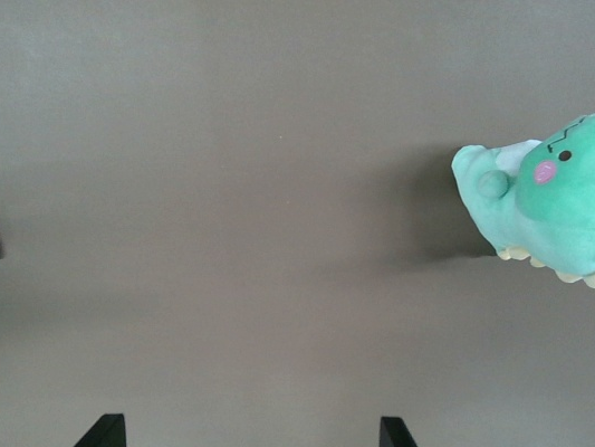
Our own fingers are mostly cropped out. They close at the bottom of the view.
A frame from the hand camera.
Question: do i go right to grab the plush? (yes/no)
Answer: Yes

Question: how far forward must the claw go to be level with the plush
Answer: 17.1 cm ahead.

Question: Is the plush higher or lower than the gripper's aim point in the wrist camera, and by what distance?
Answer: It's 9.2 cm up.

